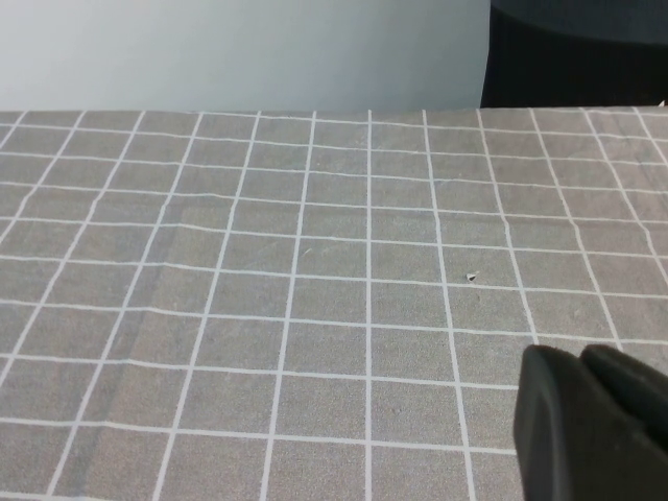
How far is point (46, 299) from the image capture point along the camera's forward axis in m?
0.395

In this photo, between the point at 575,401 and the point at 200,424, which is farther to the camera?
the point at 200,424

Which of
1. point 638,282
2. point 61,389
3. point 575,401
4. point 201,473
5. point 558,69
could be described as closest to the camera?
point 575,401

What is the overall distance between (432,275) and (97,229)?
23.4 cm

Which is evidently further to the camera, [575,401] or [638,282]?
[638,282]

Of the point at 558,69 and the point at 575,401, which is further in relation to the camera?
the point at 558,69

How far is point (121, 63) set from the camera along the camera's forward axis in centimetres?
62.6

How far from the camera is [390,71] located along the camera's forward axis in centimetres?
64.5

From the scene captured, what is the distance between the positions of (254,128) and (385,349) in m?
0.259

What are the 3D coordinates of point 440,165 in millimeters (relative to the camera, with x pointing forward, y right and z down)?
(514, 90, -81)

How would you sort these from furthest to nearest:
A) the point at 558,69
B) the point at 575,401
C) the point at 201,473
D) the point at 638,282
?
the point at 558,69
the point at 638,282
the point at 201,473
the point at 575,401

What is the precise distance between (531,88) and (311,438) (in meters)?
0.442

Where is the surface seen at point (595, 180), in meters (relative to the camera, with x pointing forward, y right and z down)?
(0.504, 0.209, -0.067)

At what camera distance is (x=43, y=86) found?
0.632 metres

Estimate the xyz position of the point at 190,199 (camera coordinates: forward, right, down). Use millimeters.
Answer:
(472, -104, -48)

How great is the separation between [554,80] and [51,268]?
1.566 ft

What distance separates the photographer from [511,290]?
41.1 centimetres

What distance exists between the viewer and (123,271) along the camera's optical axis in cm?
41.4

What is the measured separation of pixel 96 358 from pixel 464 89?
0.468m

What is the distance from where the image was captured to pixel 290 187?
0.487m

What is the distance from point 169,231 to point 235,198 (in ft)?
0.187

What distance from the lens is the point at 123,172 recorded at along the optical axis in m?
0.493

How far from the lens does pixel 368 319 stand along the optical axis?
1.278 ft
